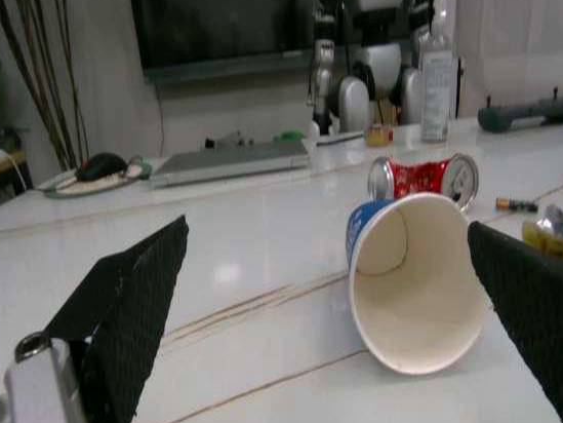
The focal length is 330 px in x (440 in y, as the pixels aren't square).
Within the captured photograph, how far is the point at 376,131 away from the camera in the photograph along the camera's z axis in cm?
72.0

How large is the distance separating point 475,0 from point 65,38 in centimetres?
245.4

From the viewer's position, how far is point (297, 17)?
2.191 meters

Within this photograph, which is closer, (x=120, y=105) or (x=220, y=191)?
(x=220, y=191)

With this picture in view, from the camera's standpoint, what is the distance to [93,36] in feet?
7.391

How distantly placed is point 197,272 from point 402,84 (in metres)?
0.907

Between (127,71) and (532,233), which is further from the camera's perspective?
(127,71)

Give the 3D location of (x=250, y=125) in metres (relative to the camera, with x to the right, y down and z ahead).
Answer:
(-0.228, -0.474, 2.472)

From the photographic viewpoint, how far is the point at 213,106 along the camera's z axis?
2420 millimetres

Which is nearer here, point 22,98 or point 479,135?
point 479,135

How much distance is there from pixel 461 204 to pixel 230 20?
206.2 centimetres

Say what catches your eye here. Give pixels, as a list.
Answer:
- blue-white paper cup (413, 285)

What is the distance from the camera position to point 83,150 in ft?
7.510

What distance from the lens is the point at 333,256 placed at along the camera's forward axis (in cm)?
35.9

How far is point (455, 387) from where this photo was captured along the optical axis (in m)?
0.207

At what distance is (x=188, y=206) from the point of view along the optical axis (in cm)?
53.7

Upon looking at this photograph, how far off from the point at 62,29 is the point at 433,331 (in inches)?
95.85

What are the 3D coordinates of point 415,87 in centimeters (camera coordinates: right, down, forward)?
(42.3, -29.2, 103.8)
